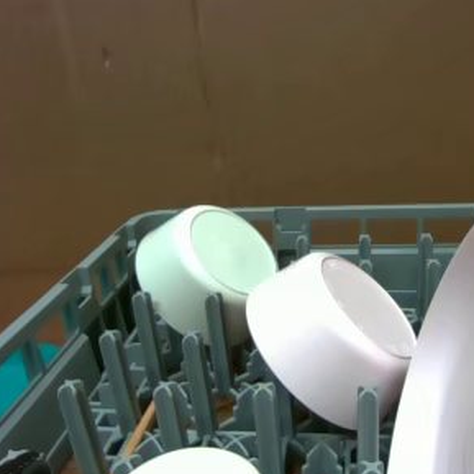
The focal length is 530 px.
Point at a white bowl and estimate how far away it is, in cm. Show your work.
Position in the image: (332, 330)
Edge pixels: (280, 272), (391, 406)
Size in the image = sqrt((391 - 280)^2 + (406 - 272)^2) = 174 px
True size: about 10.2 cm
Distance = focal length * true size / size in the image = 530 * 10.2 / 174 = 31.1 cm
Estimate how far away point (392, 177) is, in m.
0.576
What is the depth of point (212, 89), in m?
0.549
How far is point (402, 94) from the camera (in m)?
0.538
